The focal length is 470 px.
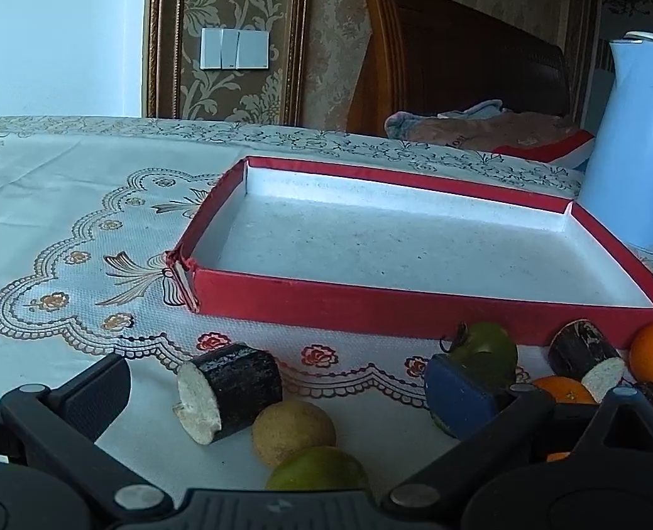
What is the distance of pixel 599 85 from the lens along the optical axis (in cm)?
305.3

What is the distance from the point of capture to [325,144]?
1.968ft

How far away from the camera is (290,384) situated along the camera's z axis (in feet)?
0.694

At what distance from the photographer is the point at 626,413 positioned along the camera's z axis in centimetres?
8.5

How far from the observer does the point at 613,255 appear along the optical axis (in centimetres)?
33.9

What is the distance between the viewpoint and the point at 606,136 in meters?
0.451

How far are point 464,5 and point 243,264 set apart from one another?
1617mm

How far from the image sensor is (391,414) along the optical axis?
0.666 feet

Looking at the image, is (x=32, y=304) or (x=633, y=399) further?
(x=32, y=304)

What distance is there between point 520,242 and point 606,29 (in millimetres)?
3658

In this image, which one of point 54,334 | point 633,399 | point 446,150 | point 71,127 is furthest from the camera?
point 446,150

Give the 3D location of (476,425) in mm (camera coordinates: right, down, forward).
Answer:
(37, 39, 108)

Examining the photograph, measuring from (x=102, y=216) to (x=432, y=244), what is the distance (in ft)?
0.844

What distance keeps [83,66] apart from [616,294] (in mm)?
918

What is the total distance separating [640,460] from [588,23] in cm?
357.3

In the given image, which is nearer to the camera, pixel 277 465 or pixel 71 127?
pixel 277 465

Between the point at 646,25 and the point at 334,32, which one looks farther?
the point at 646,25

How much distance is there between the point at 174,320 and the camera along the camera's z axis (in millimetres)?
237

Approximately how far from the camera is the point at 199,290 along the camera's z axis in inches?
9.06

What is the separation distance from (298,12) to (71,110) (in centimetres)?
57.1

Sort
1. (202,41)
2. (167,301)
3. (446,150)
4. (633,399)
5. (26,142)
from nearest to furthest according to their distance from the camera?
(633,399) → (167,301) → (26,142) → (446,150) → (202,41)

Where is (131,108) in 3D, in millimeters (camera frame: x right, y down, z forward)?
(-387, -314, 851)

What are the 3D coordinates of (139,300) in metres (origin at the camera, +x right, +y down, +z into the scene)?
(-0.102, 0.020, 0.245)
